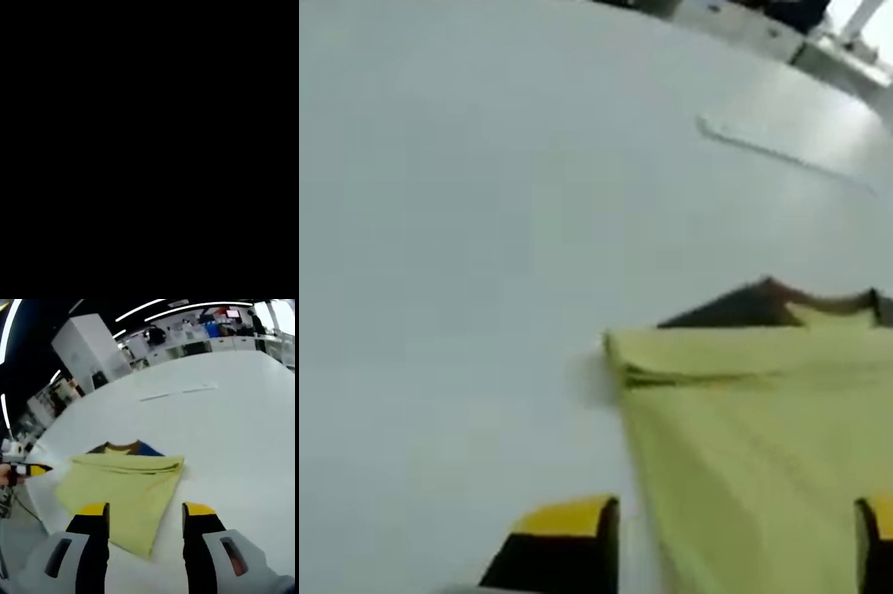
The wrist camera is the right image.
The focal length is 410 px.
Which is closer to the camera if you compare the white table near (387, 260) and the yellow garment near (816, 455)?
the yellow garment
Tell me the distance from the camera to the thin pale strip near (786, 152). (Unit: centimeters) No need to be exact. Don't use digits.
forty-seven centimetres
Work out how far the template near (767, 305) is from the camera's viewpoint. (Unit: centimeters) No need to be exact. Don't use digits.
twenty-seven centimetres
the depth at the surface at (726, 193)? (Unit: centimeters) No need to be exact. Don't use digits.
thirty-six centimetres
